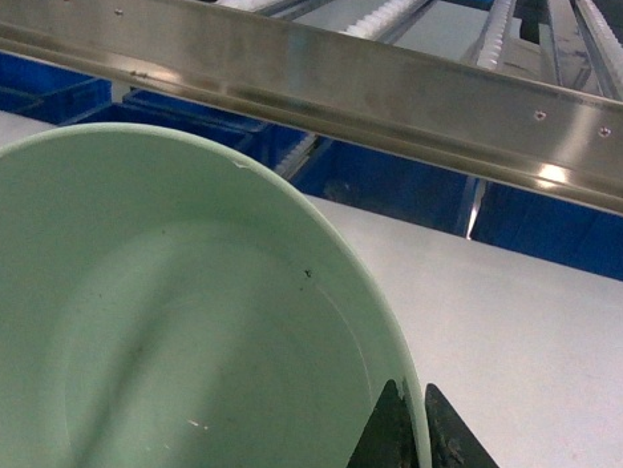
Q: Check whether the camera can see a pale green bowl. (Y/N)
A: Y.
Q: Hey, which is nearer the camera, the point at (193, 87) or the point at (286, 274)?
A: The point at (286, 274).
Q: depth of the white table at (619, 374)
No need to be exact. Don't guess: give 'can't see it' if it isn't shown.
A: 454 millimetres.
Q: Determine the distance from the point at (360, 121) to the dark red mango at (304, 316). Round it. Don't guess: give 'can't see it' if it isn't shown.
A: can't see it
